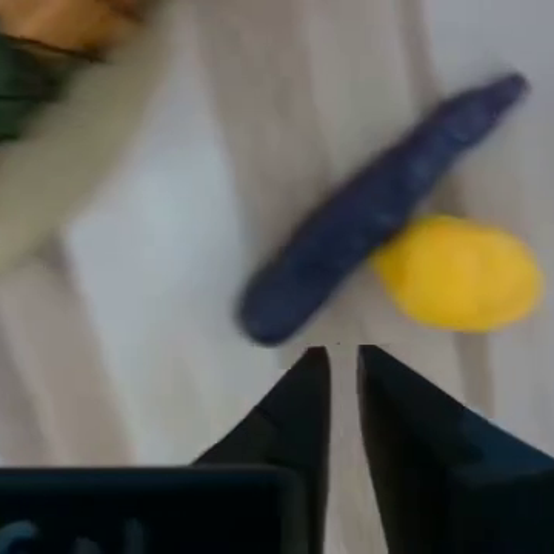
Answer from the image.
approx. length of the dark purple eggplant seen at (360, 217) ... 6 inches
distance from camera to the dark purple eggplant seen at (360, 217) ... 8 inches
the yellow lemon seen at (460, 271) tip-to-tip length ... 3 inches
